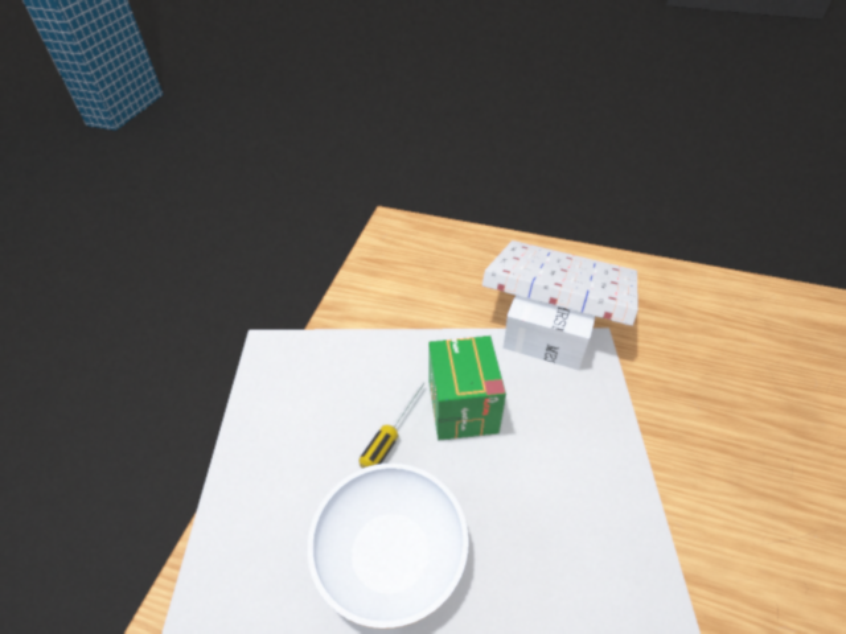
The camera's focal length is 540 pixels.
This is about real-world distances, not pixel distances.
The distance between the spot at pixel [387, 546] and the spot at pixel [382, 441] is 8.4cm.
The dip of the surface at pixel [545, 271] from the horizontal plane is 25 deg.
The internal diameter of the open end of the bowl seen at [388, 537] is 11.1cm.
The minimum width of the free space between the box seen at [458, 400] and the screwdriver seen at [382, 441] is 0.4cm.
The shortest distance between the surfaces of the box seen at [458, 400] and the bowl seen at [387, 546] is 4.6cm.
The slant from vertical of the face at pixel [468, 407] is 0 deg.
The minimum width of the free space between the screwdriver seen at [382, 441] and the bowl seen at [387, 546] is 1.4cm.
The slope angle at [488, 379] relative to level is 0 deg.
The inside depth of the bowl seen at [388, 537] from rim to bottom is 3.1cm.
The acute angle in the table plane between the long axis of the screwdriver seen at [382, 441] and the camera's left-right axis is 60 deg.
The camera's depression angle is 48 deg.
